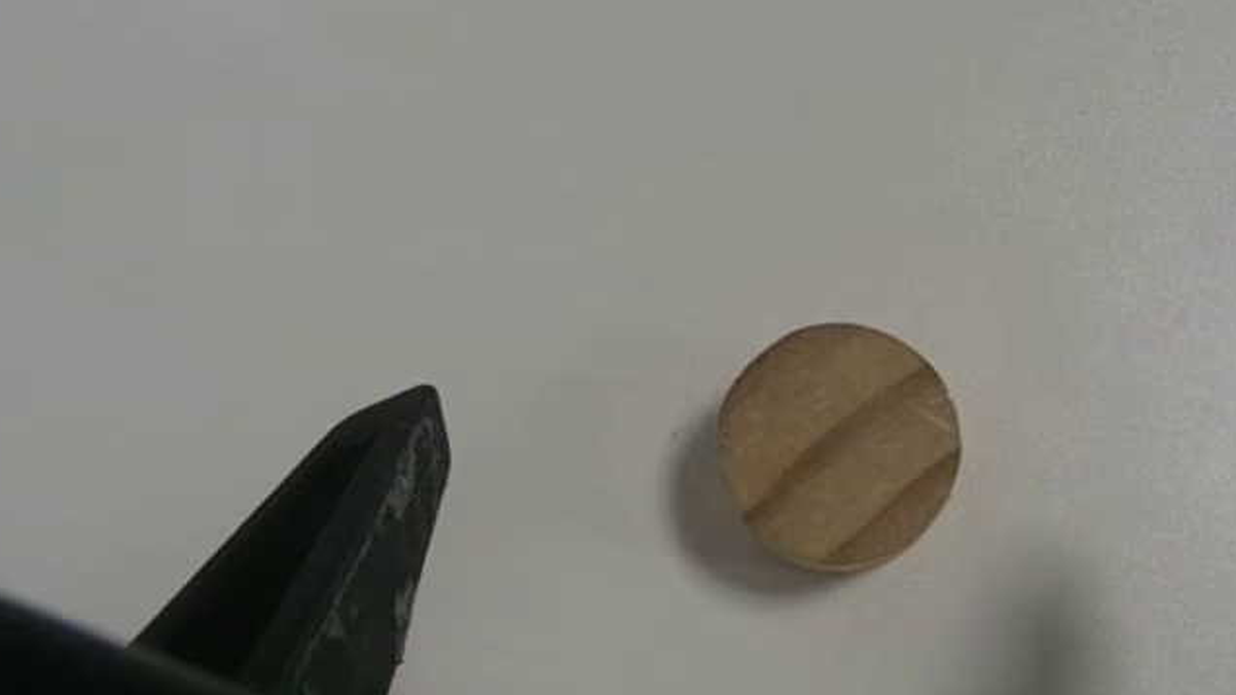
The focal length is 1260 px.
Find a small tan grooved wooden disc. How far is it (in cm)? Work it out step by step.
Pixel: (839, 415)
Edges: (753, 532), (925, 360)
Size in pixels = √((925 − 753)² + (532 − 360)²) = 243 px
Actual size ≈ 3.1 cm
Depth = focal length × actual size / size in pixels = 1260 × 3.1 / 243 = 16.1 cm
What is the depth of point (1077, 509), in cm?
18.1
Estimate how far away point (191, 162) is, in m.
0.197
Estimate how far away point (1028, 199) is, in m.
0.189
